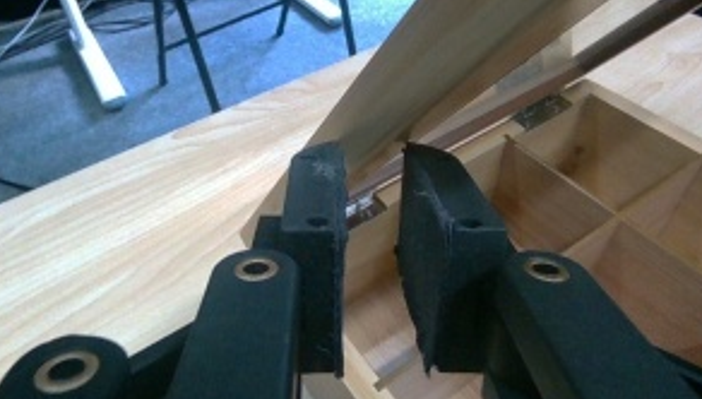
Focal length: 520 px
### Can you tell if the spot at 611,270 is closer to the camera than the spot at 207,186?
[A] No [B] Yes
B

### How far from the camera would you say the spot at 102,299 is?
[A] 15.6 centimetres [B] 30.5 centimetres
B

### How far is the spot at 116,104 from me, looking through this camera?
[A] 262.3 centimetres [B] 141.6 centimetres [C] 76.5 centimetres [D] 485.7 centimetres
B

### I'm wondering how far the spot at 207,186 is from the spot at 203,210.
[A] 4.9 centimetres [B] 2.3 centimetres [C] 1.1 centimetres [D] 10.5 centimetres
B

### When you look at this picture and think about how far things are from the camera, which would you say is nearer, the spot at 195,116 or the spot at 453,270?
[A] the spot at 195,116 [B] the spot at 453,270
B

### Camera distance of the spot at 203,210?
[A] 16.9 centimetres [B] 8.1 centimetres [C] 3.9 centimetres [D] 35.1 centimetres
D

